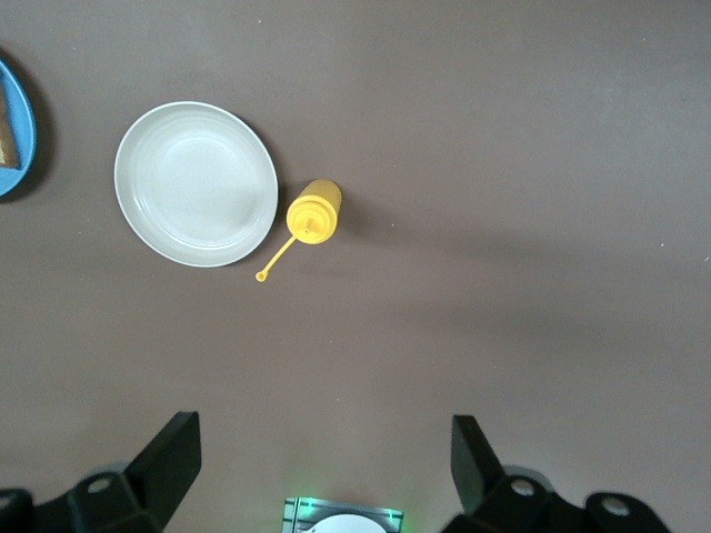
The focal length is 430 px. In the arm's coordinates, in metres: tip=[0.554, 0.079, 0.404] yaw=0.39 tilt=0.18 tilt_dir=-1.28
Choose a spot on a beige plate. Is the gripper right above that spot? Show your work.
Beige plate: at (194, 183)
Where the gripper would land: (351, 224)
Gap right in the picture ≈ -0.195 m
Gap up in the picture ≈ 0.054 m
Picture right, in the arm's axes = (cos(yaw), sin(yaw)) = (cos(0.39), sin(0.39)) = (0.925, 0.380)
Picture up, in the arm's axes = (-sin(yaw), cos(yaw)) = (-0.380, 0.925)
Move = gap right · picture right + gap up · picture up = -0.195 · (0.925, 0.380) + 0.054 · (-0.380, 0.925) = (-0.201, -0.024) m
Goal = tip + move = (0.554, 0.079) + (-0.201, -0.024) = (0.353, 0.055) m
Length of the move = √((-0.201)² + (-0.024)²) = 0.202 m
Lined up (within 0.02 m)? 0.202 ≥ 0.02, so no
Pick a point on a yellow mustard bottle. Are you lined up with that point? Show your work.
Yellow mustard bottle: at (313, 211)
Where the gripper would land: (351, 224)
Gap right in the picture ≈ -0.031 m
Gap up in the picture ≈ 0.041 m
Picture right, in the arm's axes = (cos(yaw), sin(yaw)) = (cos(0.39), sin(0.39)) = (0.925, 0.380)
Picture up, in the arm's axes = (-sin(yaw), cos(yaw)) = (-0.380, 0.925)
Move = gap right · picture right + gap up · picture up = -0.031 · (0.925, 0.380) + 0.041 · (-0.380, 0.925) = (-0.044, 0.026) m
Goal = tip + move = (0.554, 0.079) + (-0.044, 0.026) = (0.510, 0.105) m
Length of the move = √((-0.044)² + 0.026²) = 0.051 m
Lined up (within 0.02 m)? 0.051 ≥ 0.02, so no
